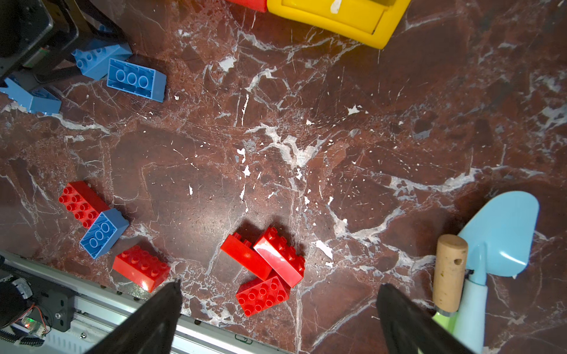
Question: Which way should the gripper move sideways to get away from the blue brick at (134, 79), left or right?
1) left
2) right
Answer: 2

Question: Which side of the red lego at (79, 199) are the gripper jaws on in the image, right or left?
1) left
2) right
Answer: 2

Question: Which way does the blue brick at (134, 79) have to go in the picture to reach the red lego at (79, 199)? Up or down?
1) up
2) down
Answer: 2

